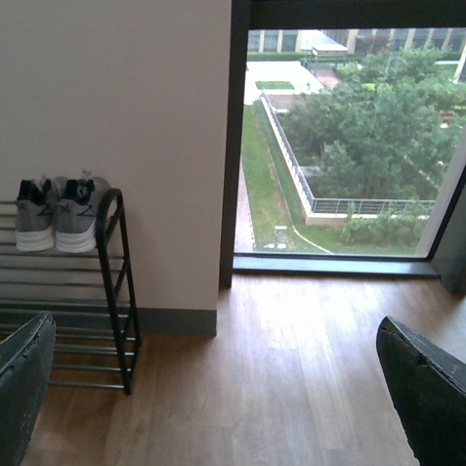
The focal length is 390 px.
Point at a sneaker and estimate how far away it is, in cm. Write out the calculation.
Location: (79, 204)
Opposite edges: (70, 252), (88, 179)
Span in the image = √((88 - 70)² + (252 - 179)²) = 75 px
Real span ≈ 15.0 cm
Distance from the camera = focal length · real span / span in the image = 390 · 15.0 / 75 = 78.0 cm
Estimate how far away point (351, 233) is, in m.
1.35
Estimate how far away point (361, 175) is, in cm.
122.9
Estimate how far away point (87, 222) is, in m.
0.75
